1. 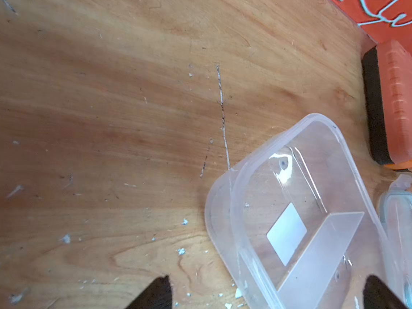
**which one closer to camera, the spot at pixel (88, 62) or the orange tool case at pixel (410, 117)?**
The spot at pixel (88, 62).

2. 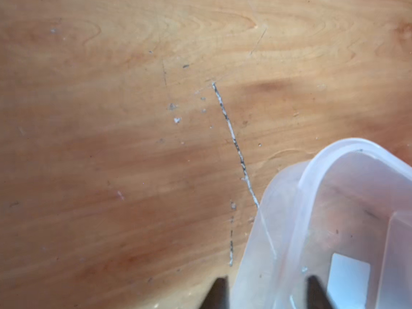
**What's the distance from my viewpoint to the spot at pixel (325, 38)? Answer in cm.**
16.8 cm.

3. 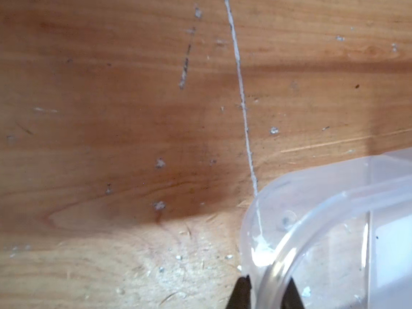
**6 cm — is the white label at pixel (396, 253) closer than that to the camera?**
Nope.

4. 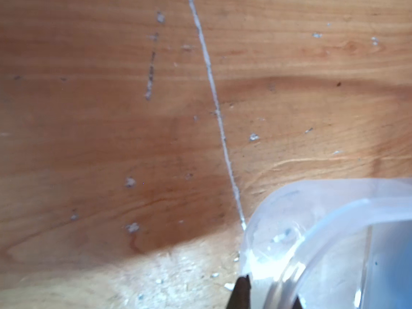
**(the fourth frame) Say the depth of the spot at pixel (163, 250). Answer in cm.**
11.5 cm.

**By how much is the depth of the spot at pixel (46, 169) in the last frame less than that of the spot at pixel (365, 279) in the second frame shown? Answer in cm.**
4.2 cm.

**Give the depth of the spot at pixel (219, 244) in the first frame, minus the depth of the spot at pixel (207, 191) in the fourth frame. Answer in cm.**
7.4 cm.

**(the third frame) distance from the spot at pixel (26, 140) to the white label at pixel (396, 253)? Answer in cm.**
20.9 cm.

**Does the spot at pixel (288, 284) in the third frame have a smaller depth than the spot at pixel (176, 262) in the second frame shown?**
Yep.

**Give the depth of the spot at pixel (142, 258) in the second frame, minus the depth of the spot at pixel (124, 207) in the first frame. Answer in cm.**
-4.3 cm.

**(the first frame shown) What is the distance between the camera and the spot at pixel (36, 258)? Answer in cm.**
14.4 cm.

